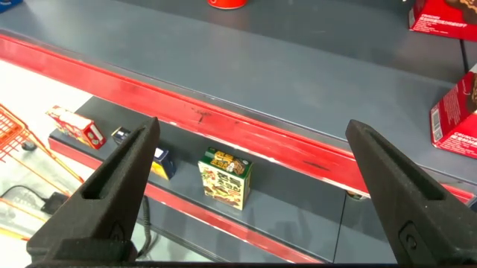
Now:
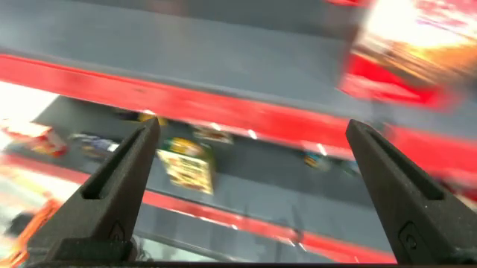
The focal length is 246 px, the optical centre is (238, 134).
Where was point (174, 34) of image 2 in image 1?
[239, 52]
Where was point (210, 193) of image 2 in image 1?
[243, 211]
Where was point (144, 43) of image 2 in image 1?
[207, 59]
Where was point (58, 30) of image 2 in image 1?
[122, 37]
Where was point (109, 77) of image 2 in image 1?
[170, 94]
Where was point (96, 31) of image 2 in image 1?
[159, 41]
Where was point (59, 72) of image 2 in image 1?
[121, 83]
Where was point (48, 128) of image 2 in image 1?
[90, 121]
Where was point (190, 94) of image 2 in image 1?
[254, 123]
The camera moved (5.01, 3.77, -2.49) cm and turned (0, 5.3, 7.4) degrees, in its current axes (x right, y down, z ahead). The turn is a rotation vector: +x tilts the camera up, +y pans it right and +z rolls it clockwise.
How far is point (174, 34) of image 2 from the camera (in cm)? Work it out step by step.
In image 1: (239, 52)
Lens distortion: small
Corrected for the turn = (239, 52) rotated by (0, -5.3, -7.4) degrees = (206, 54)
Shift in x = 206 - 174 = 32 px
Pixels from centre = 206 - 238 = -32 px
Depth = (focal length * move right - pixels from centre * move ahead) / shift = (246 * 5.01 - (-32) * (-2.49)) / 32 = (1232.46 - 79.68) / 32 = 1152.78 / 32 = 36.0 cm
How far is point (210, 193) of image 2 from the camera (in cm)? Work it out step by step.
In image 1: (243, 211)
Lens distortion: small
Corrected for the turn = (243, 211) rotated by (0, -5.3, -7.4) degrees = (230, 211)
Shift in x = 230 - 210 = 20 px
Pixels from centre = 230 - 238 = -8 px
Depth = (focal length * move right - pixels from centre * move ahead) / shift = (246 * 5.01 - (-8) * (-2.49)) / 20 = (1232.46 - 19.92) / 20 = 1212.54 / 20 = 60.6 cm
